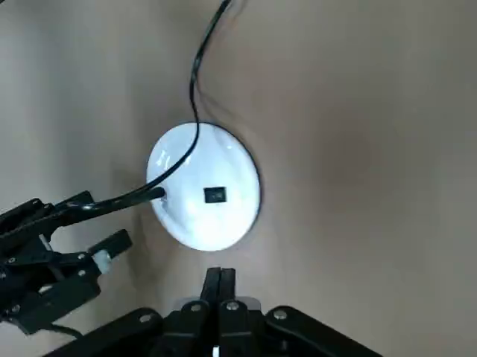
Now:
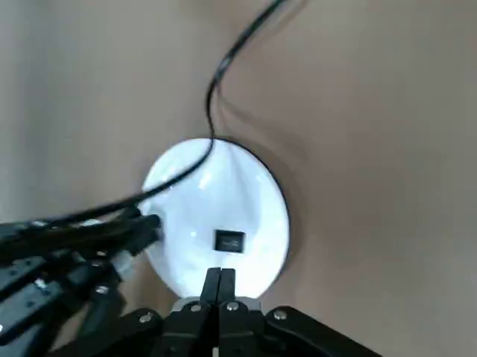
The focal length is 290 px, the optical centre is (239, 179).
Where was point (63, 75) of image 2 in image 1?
[80, 101]
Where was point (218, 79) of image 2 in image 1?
[195, 77]
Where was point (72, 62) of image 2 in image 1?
[84, 89]
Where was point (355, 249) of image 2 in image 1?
[325, 188]
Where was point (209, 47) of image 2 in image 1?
[182, 52]
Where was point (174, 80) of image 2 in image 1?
[162, 85]
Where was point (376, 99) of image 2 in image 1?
[316, 63]
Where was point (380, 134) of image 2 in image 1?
[325, 92]
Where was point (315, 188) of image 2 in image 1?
[285, 146]
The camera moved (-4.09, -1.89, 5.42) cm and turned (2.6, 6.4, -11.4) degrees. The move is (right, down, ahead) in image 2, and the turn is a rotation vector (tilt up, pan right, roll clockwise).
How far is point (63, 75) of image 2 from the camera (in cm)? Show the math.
Same point in image 1: (80, 101)
Lens distortion: small
With the camera's turn undone = (80, 101) rotated by (-2.6, -6.4, 11.4) degrees = (57, 75)
Parallax in x = 57 - 63 = -6 px, too small to triangulate
Estimated depth ~ 30.4 cm
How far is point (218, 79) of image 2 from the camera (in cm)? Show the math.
Same point in image 1: (195, 77)
Lens distortion: small
With the camera's turn undone = (195, 77) rotated by (-2.6, -6.4, 11.4) degrees = (182, 80)
Parallax in x = 182 - 218 = -36 px
Pixels from centre = 182 - 239 = -57 px
Depth = (focal length * move right - pixels from centre * move ahead) / parallax = (290 * (-4.09) - (-57) * 5.42) / (-36) = (-1186.1 - (-308.94)) / (-36) = -877.16 / (-36) = 24.4 cm
